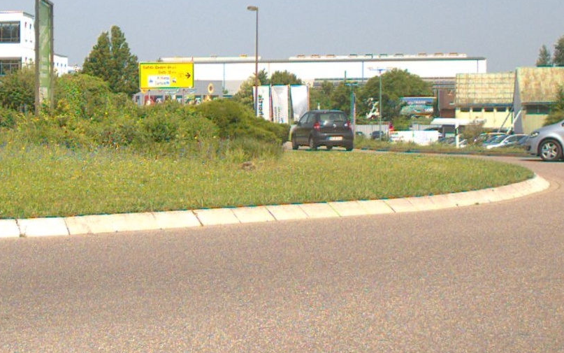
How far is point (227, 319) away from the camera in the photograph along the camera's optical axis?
24.9 ft

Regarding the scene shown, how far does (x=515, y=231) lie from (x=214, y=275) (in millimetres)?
4631

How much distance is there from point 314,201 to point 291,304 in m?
5.66

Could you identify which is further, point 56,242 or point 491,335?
point 56,242

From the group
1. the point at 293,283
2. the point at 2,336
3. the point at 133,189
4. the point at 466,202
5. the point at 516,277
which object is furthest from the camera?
the point at 466,202

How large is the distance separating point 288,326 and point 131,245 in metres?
3.62

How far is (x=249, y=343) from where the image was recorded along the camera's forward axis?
6.92 metres

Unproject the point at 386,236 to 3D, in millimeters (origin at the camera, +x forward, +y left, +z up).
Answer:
(11762, -1046, -577)

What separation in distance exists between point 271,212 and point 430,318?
5.40 meters

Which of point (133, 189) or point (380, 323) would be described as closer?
point (380, 323)

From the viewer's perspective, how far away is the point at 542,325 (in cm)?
778

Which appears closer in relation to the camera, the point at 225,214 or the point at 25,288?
the point at 25,288

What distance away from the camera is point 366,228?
12.4m

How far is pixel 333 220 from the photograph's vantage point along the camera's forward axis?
12.9 metres

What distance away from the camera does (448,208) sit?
48.1 feet

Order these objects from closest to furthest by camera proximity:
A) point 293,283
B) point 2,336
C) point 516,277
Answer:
point 2,336 → point 293,283 → point 516,277

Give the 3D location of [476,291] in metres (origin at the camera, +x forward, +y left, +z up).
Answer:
(8.83, -1.45, -0.82)

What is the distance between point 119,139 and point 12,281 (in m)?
11.0

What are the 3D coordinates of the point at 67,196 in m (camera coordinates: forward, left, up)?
(13.07, 2.51, -0.24)

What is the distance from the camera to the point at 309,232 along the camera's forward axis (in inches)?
469

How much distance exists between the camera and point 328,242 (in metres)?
11.1

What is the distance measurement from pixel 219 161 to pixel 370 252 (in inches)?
310

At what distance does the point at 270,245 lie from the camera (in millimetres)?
10761
